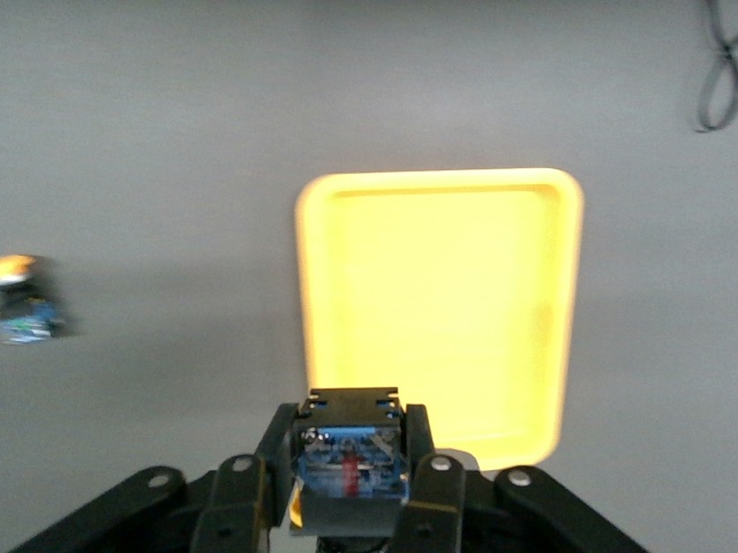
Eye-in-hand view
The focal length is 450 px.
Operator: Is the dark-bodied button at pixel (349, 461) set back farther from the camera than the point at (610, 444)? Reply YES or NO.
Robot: NO
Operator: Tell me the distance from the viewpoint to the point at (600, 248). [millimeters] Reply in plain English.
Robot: The point at (600, 248) lies at roughly 474 millimeters from the camera.
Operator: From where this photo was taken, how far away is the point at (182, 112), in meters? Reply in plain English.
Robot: From the lens, the point at (182, 112) is about 0.398 meters away.
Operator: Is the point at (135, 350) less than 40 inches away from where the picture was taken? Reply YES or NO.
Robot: YES
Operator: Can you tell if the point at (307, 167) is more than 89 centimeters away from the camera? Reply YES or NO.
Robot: NO
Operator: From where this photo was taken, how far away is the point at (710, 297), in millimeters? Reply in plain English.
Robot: The point at (710, 297) has a depth from the camera of 505 millimeters.
